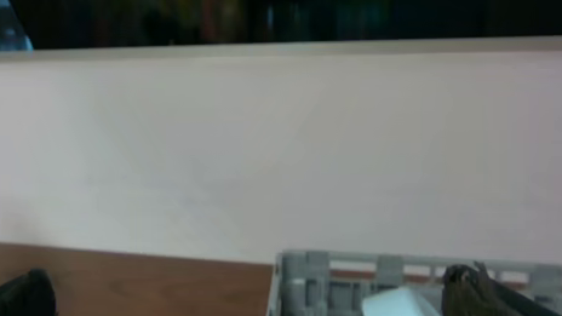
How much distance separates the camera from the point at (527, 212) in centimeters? The point at (527, 212) has a depth from the camera of 64.6 cm.
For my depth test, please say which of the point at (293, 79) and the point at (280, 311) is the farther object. Of the point at (293, 79) and the point at (280, 311), the one farther from the camera is the point at (293, 79).
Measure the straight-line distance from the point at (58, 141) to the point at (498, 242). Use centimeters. The Euclidean distance from the point at (58, 141) to the point at (498, 242) measures 77.2 cm.
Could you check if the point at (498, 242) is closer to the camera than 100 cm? yes
